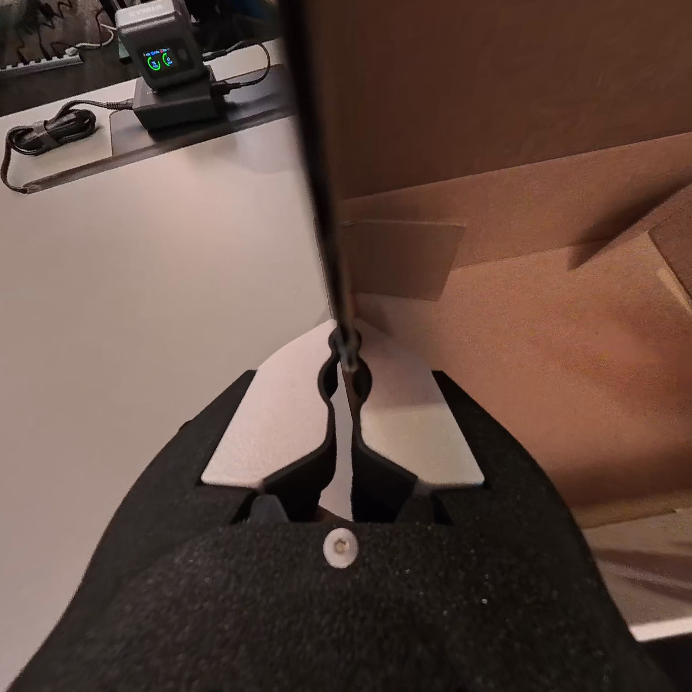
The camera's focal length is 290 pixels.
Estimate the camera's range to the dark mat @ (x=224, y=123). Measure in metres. Roughly 0.385 m.
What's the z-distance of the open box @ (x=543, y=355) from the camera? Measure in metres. Roughly 0.249 m.
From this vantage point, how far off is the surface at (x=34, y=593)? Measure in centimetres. Roughly 21.8 cm.
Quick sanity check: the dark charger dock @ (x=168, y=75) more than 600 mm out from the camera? No.
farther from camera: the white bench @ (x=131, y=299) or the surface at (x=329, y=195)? The white bench @ (x=131, y=299).
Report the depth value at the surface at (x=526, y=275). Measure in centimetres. Roughly 27.3 cm.
